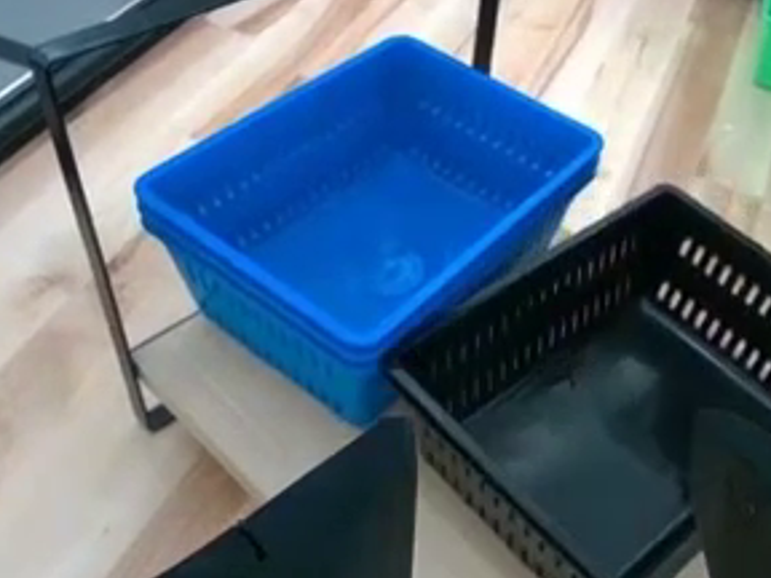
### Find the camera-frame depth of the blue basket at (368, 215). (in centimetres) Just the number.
39.0

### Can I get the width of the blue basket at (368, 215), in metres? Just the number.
0.159

